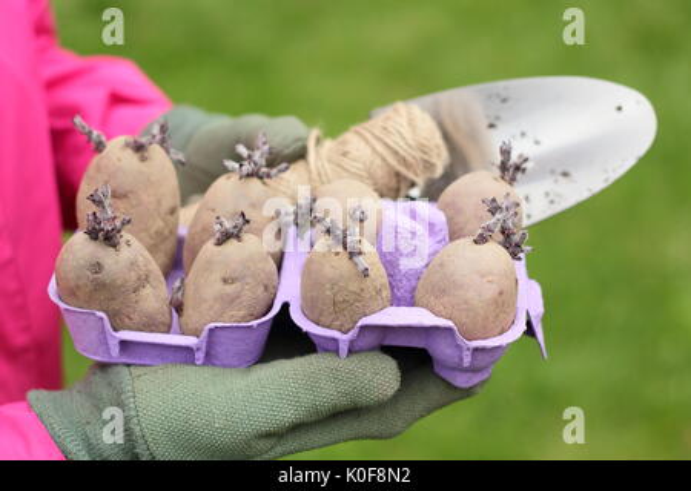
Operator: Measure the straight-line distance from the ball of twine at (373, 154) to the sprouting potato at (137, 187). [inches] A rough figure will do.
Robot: Close to 6 in.
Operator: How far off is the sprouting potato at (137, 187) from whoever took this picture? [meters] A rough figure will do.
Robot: Depth: 0.81 m.
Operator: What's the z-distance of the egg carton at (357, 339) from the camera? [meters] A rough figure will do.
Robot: Maybe 0.78 m.
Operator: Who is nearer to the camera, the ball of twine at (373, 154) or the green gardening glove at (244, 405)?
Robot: The green gardening glove, it seems.
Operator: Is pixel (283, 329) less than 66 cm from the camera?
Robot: no
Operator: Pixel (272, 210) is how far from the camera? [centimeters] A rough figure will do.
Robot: Close to 82 cm.
